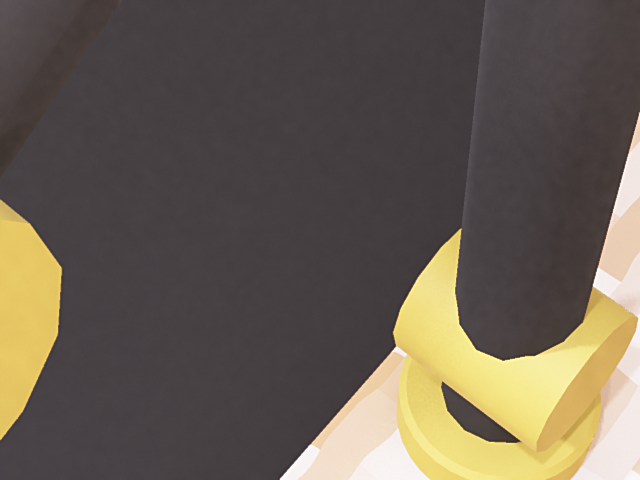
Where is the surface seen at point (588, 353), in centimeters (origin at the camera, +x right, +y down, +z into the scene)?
(13.4, 5.7, 71.5)

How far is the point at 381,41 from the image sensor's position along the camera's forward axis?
208.0 cm

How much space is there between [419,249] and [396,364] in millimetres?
1005

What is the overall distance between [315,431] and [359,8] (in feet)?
2.293

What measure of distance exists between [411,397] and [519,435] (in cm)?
9.0

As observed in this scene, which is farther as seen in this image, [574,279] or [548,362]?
[548,362]

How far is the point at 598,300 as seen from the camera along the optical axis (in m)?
0.741

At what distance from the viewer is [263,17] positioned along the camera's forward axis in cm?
210.4

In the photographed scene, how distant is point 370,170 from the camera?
1947mm

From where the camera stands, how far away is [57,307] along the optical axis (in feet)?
0.934

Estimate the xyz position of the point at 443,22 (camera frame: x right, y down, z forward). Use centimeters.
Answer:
(18.2, -32.0, 210.3)

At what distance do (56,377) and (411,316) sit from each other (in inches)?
42.52

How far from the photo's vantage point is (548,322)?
27.33 inches

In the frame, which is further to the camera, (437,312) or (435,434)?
(435,434)

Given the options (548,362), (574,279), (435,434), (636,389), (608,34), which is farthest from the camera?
(636,389)

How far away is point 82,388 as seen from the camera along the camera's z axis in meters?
1.751

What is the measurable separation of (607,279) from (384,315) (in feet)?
2.994

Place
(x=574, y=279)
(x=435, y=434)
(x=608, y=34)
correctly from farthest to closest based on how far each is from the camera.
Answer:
1. (x=435, y=434)
2. (x=574, y=279)
3. (x=608, y=34)

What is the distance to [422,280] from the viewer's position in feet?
2.455

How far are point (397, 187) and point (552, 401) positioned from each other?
1.222 metres

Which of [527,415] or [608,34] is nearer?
[608,34]

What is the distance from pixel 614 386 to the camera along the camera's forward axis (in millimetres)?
869

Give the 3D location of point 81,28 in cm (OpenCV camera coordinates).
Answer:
(-4.4, -3.9, 26.1)
